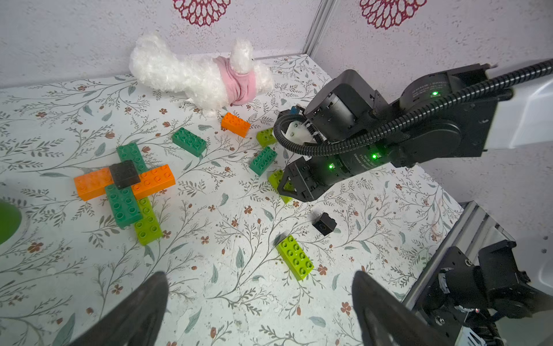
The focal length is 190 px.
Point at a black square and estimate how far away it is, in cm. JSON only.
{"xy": [324, 224], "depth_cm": 37.7}
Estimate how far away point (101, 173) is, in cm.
31.0
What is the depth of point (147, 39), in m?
0.407
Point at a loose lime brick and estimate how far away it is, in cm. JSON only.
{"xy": [294, 257], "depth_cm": 33.5}
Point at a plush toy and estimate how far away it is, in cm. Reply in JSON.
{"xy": [197, 78], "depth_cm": 39.2}
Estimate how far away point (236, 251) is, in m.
0.335
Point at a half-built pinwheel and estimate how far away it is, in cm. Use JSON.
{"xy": [124, 186], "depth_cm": 30.3}
